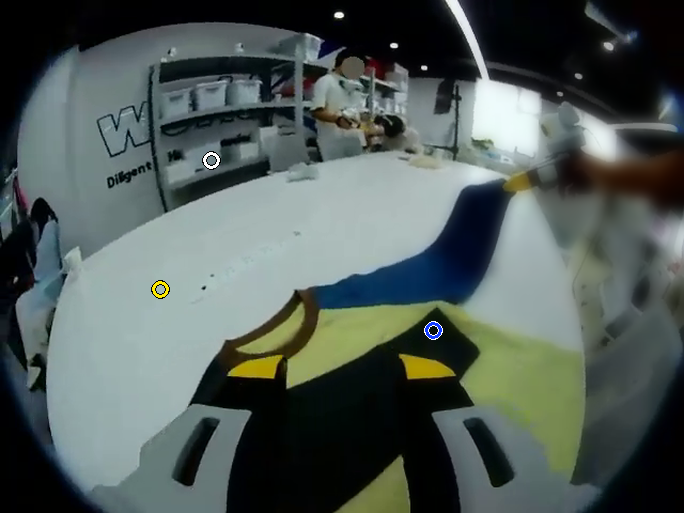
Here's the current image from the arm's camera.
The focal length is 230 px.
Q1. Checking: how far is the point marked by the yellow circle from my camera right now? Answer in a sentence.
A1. Looking through the camera, the point marked by the yellow circle is about 0.311 m away.

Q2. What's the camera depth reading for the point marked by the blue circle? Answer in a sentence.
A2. Along the camera's viewing axis, the point marked by the blue circle is 0.253 m out.

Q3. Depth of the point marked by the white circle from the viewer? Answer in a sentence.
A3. In camera coordinates, the point marked by the white circle has a depth of 1.781 m.

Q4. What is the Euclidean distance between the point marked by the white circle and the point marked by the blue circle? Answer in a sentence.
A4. The point marked by the blue circle lies at a distance from the point marked by the white circle of about 2.318 m.

